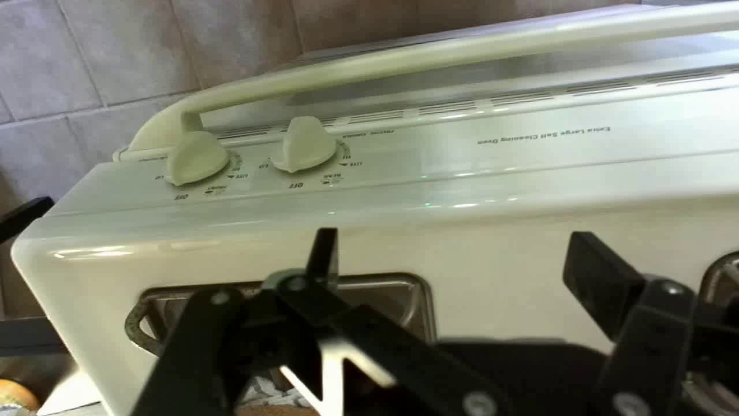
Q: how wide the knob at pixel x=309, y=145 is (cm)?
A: 3.7 cm.
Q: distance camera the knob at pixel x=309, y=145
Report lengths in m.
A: 0.316 m.
